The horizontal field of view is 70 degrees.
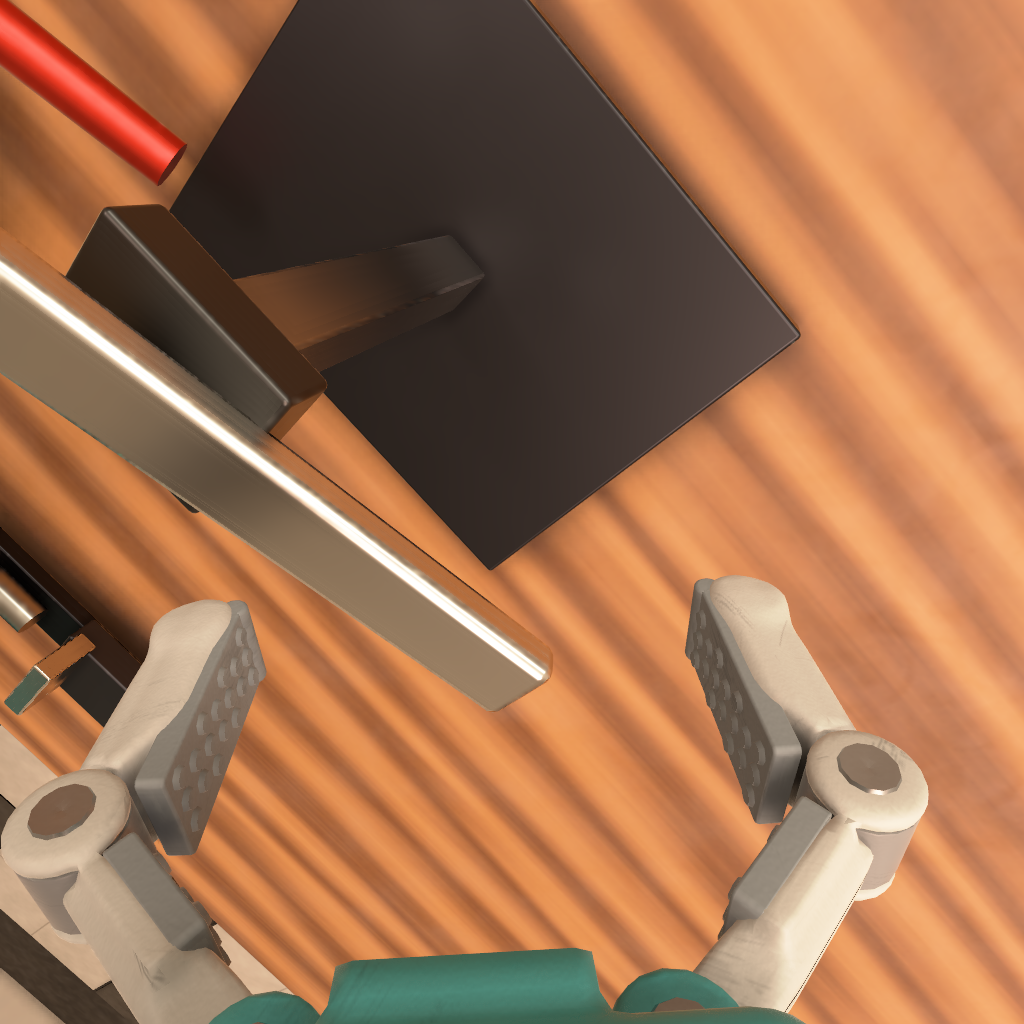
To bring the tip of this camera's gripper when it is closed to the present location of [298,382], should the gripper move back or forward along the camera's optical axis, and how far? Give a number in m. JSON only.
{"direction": "forward", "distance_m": 0.042}

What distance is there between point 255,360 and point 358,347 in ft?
0.295

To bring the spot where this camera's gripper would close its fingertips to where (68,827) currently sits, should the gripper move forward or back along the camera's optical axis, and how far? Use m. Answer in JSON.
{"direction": "back", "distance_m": 0.040}

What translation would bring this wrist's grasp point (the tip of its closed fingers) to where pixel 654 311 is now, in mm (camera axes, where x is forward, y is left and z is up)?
(188, -66, 103)

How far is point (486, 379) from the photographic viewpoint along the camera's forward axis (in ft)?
1.119

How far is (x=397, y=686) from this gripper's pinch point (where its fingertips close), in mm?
363

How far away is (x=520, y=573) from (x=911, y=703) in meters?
0.210

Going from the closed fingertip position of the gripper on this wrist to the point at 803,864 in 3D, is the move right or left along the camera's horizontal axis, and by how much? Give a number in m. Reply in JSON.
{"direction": "right", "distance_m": 0.036}

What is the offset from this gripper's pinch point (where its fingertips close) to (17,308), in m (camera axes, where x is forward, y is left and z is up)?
(0.019, 0.088, 0.057)

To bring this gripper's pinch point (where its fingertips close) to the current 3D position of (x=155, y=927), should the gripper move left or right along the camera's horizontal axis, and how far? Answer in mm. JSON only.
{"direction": "left", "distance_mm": 29}

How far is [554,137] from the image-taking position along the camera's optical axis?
11.43 inches

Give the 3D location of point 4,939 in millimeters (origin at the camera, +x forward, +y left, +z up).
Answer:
(2652, 1857, -1565)

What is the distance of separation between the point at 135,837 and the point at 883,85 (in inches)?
12.75

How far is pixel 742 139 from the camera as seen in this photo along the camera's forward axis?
0.288 metres

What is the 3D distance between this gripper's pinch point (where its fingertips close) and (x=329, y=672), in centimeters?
38.5

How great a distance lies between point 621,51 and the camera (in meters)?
0.287

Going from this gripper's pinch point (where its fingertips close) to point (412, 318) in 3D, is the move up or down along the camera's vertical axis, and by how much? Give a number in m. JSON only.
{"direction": "up", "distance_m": 0.091}

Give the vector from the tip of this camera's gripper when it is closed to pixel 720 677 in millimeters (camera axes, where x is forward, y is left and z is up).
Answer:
(-13, -36, -6)

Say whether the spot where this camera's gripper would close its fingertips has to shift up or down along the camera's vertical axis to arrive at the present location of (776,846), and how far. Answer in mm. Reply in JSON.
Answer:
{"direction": "down", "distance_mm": 17}

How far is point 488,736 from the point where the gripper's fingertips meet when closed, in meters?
0.362
